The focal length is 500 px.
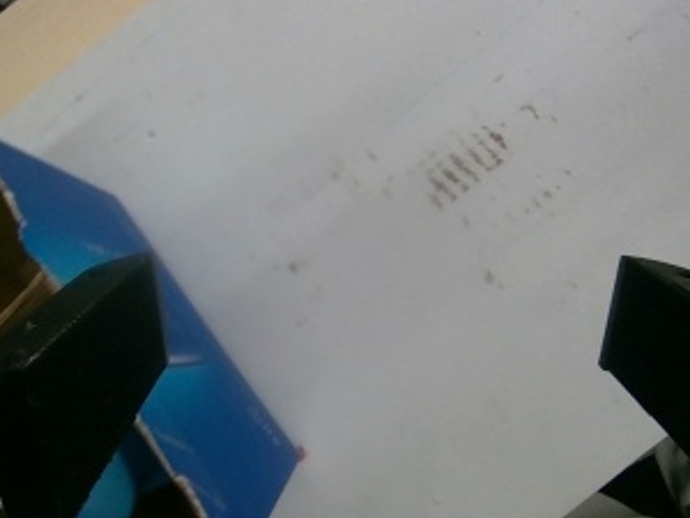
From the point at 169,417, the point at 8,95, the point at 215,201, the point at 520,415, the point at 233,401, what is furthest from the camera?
the point at 8,95

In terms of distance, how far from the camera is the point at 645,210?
366mm

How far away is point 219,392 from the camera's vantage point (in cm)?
31.2

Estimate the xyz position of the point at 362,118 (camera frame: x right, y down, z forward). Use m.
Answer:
(0.013, -0.107, 0.381)

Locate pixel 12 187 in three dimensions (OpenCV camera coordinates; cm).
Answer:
(-16.0, -3.4, 23.5)

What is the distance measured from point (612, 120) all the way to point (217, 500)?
1.194ft

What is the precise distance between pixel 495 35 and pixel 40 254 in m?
0.343

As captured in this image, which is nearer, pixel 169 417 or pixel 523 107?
pixel 169 417

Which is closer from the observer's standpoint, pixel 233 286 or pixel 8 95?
pixel 233 286

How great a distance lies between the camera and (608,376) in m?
0.358

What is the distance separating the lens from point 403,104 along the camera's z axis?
381 mm

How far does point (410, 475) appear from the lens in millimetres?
358

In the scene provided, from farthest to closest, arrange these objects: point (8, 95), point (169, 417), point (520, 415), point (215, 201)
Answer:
point (8, 95) > point (215, 201) > point (520, 415) > point (169, 417)

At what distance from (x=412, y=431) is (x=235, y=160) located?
24.2 cm

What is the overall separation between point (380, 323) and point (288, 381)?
0.080 meters

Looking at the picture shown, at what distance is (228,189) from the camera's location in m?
0.382

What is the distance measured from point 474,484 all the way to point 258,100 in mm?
327

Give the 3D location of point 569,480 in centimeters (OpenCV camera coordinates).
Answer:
(15.8, 15.5, 35.3)

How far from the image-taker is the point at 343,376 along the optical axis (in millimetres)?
365

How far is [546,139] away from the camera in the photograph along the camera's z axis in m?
0.373

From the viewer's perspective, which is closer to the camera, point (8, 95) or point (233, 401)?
point (233, 401)

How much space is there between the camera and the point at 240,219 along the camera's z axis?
0.379 metres

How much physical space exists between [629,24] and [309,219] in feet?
0.925
